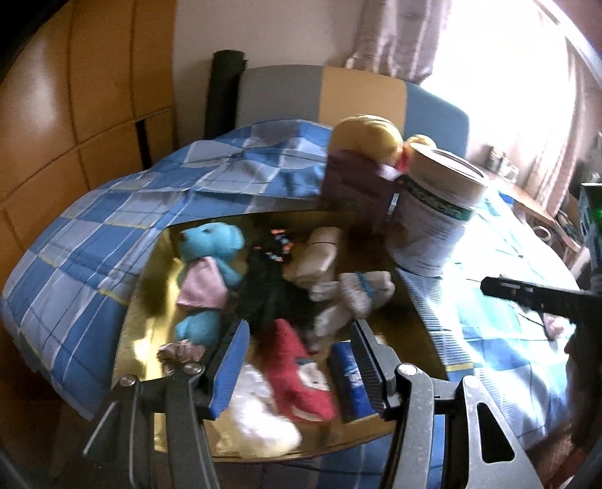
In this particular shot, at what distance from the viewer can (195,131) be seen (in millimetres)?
1124

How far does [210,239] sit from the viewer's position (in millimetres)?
240

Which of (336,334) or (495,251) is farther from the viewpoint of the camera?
(495,251)

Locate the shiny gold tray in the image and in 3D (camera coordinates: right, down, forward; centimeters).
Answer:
(151, 293), at (-17.4, 3.6, 23.0)

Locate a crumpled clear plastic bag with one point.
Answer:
(260, 414)

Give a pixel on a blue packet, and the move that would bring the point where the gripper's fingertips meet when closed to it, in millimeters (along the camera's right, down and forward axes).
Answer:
(352, 380), offset (44, 60, 37)

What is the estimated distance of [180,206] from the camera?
0.408 metres

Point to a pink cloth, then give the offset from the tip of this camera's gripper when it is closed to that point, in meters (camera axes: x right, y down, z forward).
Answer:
(207, 274), offset (-0.096, -0.022, 0.099)

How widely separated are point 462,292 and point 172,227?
44.0 centimetres

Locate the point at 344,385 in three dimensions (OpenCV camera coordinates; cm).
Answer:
(3.8, 10.2, 17.1)

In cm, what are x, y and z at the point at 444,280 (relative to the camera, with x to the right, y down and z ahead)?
(22.7, 2.7, 30.8)

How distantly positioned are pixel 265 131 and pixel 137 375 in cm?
78.9

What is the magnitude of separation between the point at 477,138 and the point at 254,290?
1622 mm

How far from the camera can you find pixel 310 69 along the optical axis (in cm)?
74.5

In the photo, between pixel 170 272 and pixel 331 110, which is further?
pixel 331 110

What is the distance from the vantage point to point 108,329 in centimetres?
20.8

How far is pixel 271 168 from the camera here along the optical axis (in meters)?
0.539

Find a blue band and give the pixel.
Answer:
[365, 285]

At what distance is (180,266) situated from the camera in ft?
0.984

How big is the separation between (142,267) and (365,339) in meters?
0.331

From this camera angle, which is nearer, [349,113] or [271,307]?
[271,307]

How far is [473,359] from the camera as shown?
0.638 ft
